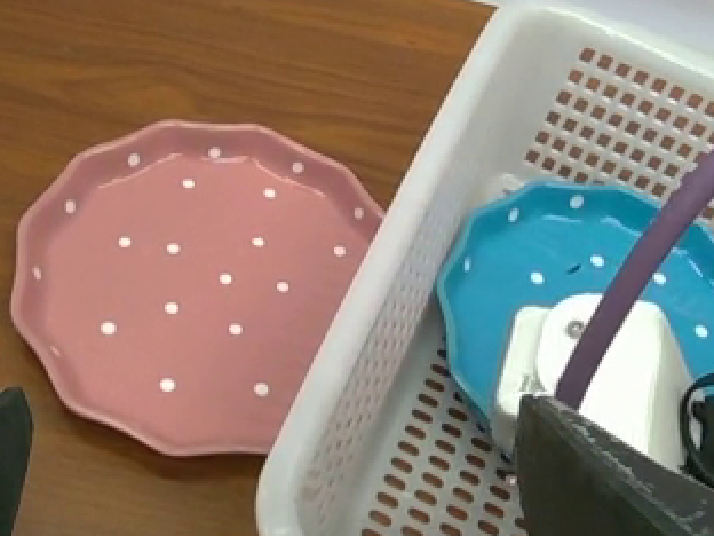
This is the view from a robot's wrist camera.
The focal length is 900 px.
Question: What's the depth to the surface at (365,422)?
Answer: 15.3 in

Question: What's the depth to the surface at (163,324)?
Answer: 16.8 in

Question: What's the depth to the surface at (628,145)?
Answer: 20.1 in

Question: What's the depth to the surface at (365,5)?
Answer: 23.9 in

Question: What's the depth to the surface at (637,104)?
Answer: 19.3 in

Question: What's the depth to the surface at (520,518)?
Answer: 16.4 in

